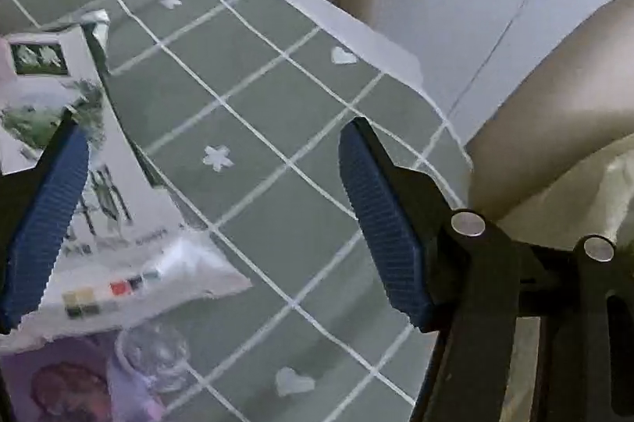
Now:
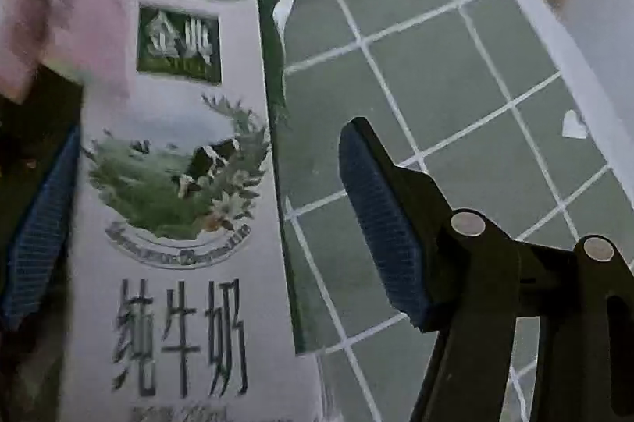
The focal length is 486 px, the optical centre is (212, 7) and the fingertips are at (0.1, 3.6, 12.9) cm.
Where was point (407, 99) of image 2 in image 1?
[201, 68]
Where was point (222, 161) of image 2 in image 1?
[78, 110]
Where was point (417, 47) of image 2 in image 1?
[201, 36]
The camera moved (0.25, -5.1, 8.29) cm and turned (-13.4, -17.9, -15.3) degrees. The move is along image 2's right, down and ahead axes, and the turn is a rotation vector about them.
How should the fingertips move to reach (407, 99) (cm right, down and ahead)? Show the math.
Same point in image 1: (201, 68)
Lens distortion: significant, but it mostly cancels in the depth
Without the rotation = (201, 68) rotated by (13.4, 17.9, 15.3) degrees = (355, -30)
Parallax in y = -30 - 99 = -129 px
Pixels from centre = -30 - 7 = -37 px
Depth = (focal length · move down - pixels from centre · move ahead) / parallax = (486 · (-5.1) - (-37) · 8.29) / (-129) = (-2478.6 - (-306.73)) / (-129) = -2171.87 / (-129) = 16.8 cm
Right of the camera ≈ 7.3 cm
Down from the camera ≈ 3.4 cm
From the fingertips = (right, down, depth) - fingertips = (7.3, 3.4, 16.8) - (0.1, 3.6, 12.9) = (7.2, -0.2, 3.9) cm
Between the fingers? no
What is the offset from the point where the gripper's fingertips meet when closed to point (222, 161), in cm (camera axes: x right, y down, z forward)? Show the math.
Same point in image 1: (78, 110)
Lens distortion: small
Without the rotation = (78, 110) rotated by (13.4, 17.9, 15.3) degrees = (227, -24)
Parallax in y = -24 - 161 = -185 px
Pixels from centre = -24 - 7 = -31 px
Depth = (focal length · move down - pixels from centre · move ahead) / parallax = (486 · (-5.1) - (-31) · 8.29) / (-185) = (-2478.6 - (-256.99)) / (-185) = -2221.61 / (-185) = 12.0 cm
Right of the camera ≈ 0.3 cm
Down from the camera ≈ 4.0 cm
From the fingertips = (right, down, depth) - fingertips = (0.3, 4.0, 12.0) - (0.1, 3.6, 12.9) = (0.2, 0.4, -0.9) cm
Between the fingers? yes
